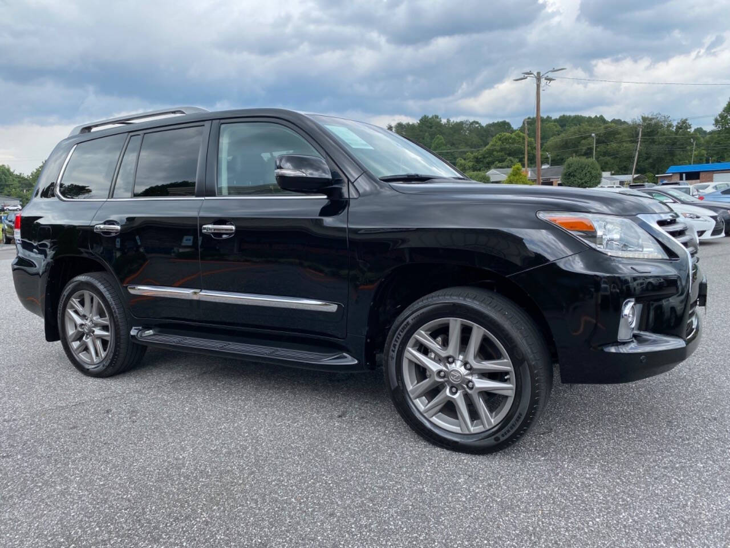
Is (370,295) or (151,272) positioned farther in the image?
(151,272)

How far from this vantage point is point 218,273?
11.1ft

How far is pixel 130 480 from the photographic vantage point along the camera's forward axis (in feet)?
8.52

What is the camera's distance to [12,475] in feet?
8.82

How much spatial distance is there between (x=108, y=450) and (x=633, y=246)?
2752 mm

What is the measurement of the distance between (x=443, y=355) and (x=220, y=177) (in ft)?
5.78

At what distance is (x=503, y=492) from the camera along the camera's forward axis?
2.41 m

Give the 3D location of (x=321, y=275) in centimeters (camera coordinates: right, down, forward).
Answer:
(-23, 1, 302)

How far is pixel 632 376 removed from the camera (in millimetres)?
2535

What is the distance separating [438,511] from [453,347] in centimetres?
77

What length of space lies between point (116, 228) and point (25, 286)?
1220 mm

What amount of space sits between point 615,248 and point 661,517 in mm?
1100

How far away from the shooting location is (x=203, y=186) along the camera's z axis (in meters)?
3.49

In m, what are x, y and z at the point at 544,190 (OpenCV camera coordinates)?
(0.88, -0.41, 2.77)

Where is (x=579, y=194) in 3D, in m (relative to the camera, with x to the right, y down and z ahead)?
(1.02, -0.38, 2.70)

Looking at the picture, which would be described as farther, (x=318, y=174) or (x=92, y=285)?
(x=92, y=285)

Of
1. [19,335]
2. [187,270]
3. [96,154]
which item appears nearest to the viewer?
[187,270]

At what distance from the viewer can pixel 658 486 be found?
241 cm

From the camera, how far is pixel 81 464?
9.09ft

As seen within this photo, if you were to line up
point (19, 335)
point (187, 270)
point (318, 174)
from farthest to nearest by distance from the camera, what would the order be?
point (19, 335) → point (187, 270) → point (318, 174)

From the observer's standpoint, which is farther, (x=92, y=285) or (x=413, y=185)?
(x=92, y=285)

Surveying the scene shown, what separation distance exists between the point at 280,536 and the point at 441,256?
1.41m

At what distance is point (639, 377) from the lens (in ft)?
8.39
